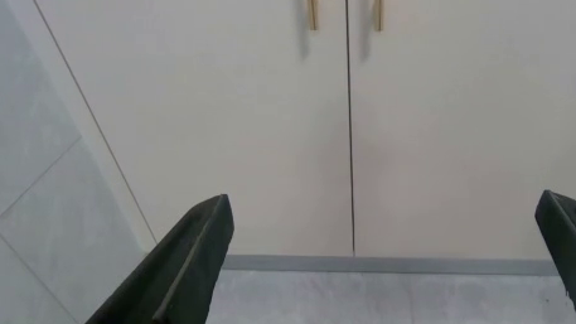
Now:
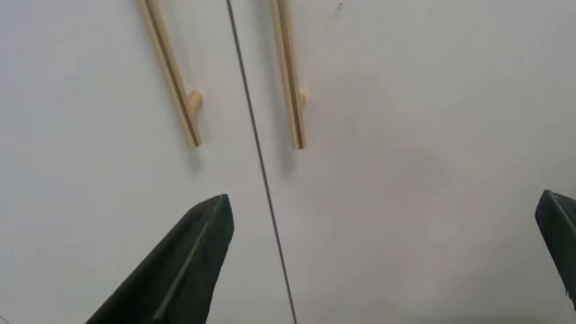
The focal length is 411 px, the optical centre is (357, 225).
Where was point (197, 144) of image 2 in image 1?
[314, 27]
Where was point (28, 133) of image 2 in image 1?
[209, 26]
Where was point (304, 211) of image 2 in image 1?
[371, 85]
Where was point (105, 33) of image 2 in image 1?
out of view
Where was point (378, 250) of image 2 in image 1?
[416, 118]
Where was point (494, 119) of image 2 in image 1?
[492, 14]
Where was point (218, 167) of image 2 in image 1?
[321, 51]
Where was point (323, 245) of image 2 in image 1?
[380, 114]
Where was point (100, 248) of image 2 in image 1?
[228, 121]
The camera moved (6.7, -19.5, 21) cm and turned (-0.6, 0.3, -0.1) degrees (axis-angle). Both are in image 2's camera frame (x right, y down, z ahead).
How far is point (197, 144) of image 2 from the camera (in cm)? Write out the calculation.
Same point in image 1: (314, 27)
Lens distortion: small
Corrected for the turn = (314, 27) rotated by (0.6, -0.3, 0.1) degrees = (312, 21)
Shift in y = 21 - 144 = -123 px
Pixels from centre = 21 - 225 = -204 px
Depth = (focal length * move down - pixels from centre * move ahead) / shift = (411 * (-19.5) - (-204) * 21) / (-123) = (-8014.5 - (-4284)) / (-123) = -3730.5 / (-123) = 30.3 cm
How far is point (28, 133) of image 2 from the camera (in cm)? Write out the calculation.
Same point in image 1: (209, 26)
Lens distortion: too large to triangulate
Estimated depth ~ 32.5 cm
